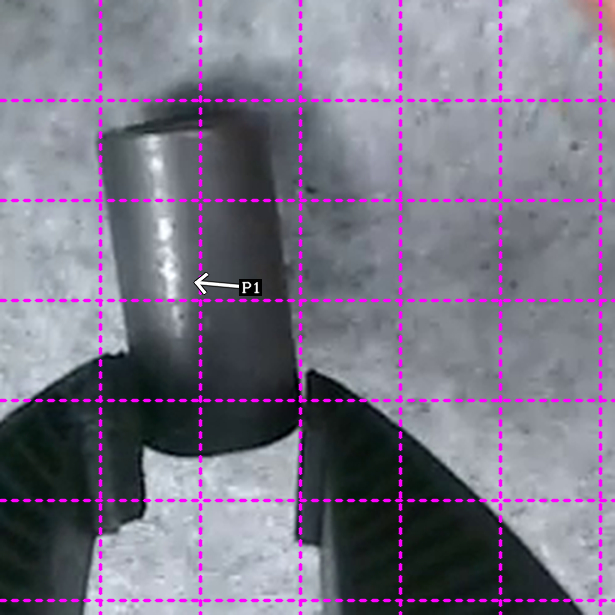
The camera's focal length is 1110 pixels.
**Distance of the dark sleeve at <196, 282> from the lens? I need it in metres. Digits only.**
0.109

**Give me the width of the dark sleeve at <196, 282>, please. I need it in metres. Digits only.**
0.017

